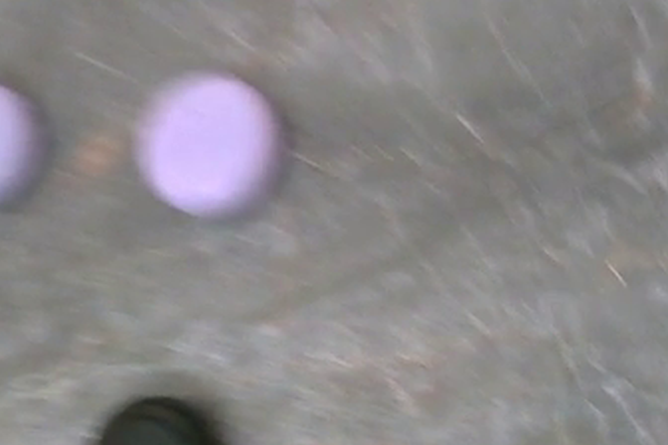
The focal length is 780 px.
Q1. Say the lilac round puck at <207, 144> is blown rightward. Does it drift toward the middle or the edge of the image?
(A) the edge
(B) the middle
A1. (B) the middle

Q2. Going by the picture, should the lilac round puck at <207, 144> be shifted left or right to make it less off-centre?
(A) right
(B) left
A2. (A) right

